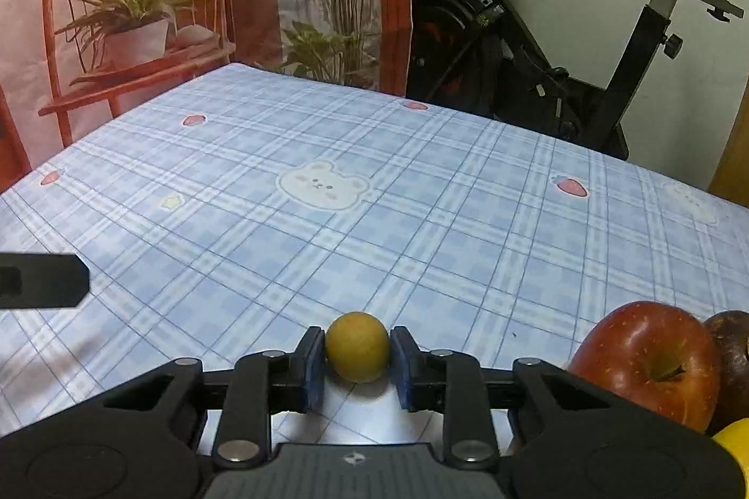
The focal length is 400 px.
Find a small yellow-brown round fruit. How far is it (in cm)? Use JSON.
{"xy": [356, 339], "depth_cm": 13.3}
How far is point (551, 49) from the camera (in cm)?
101.8
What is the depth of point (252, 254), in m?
0.219
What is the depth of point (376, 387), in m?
0.155
